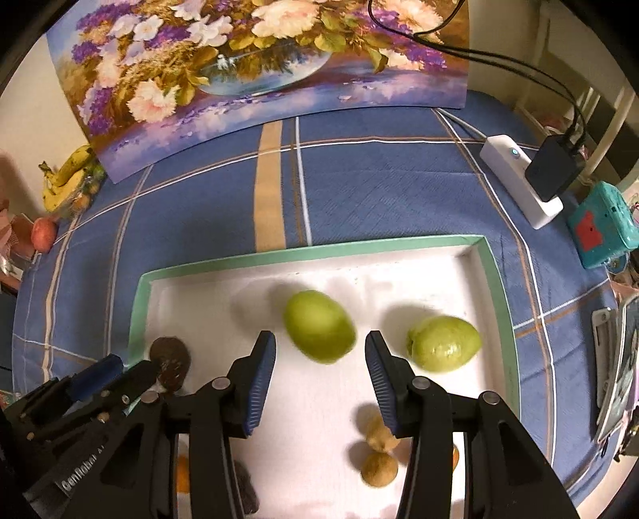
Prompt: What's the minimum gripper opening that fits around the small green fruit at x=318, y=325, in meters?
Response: Maybe 0.045 meters.

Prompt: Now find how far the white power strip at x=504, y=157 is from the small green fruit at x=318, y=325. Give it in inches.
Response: Around 10.2 inches.

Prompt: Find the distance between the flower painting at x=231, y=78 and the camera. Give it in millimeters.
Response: Close to 215 millimeters.

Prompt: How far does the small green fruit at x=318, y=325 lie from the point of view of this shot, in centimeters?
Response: Approximately 13.2 centimeters.

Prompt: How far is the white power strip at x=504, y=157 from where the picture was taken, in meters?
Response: The camera is 0.185 meters from the white power strip at x=504, y=157.

